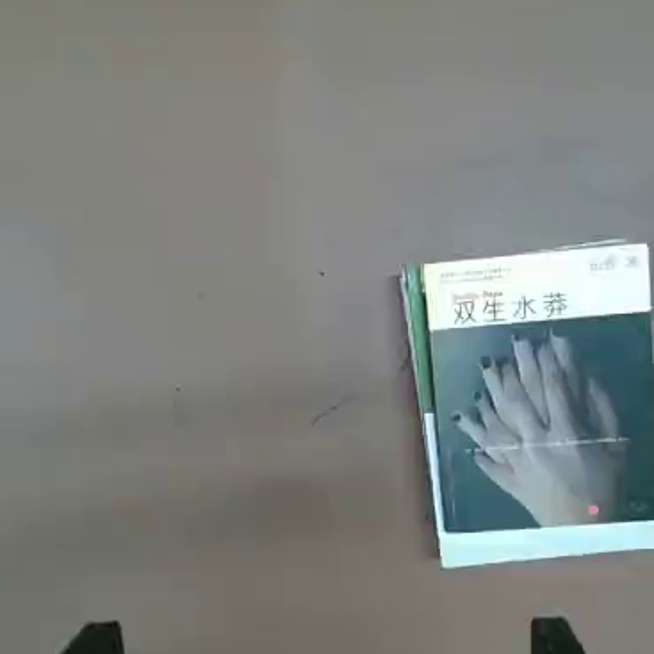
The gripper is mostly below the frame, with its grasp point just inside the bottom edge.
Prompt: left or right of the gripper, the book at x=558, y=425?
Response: Right.

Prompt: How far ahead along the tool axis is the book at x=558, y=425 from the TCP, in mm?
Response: Approx. 371 mm.

